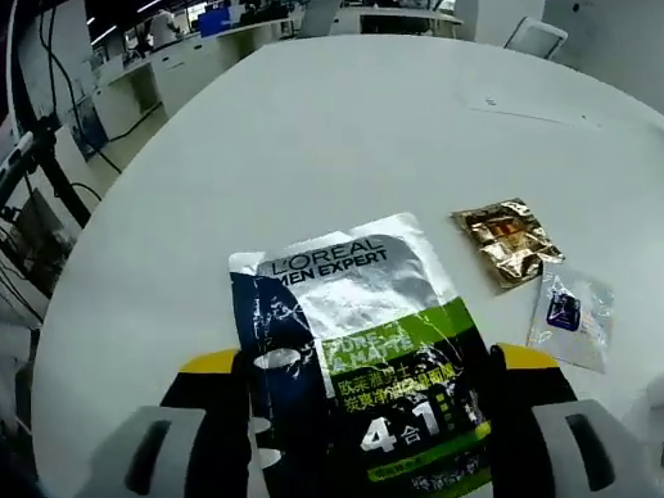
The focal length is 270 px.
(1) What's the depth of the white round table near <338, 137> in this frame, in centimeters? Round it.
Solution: 24 cm.
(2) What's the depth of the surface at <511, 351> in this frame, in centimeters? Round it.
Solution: 8 cm.
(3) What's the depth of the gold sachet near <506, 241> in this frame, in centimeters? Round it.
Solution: 15 cm.
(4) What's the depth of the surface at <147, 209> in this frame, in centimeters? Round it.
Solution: 22 cm.
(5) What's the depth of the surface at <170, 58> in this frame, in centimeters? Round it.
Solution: 166 cm.
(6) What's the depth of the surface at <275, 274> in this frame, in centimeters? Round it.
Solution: 15 cm.
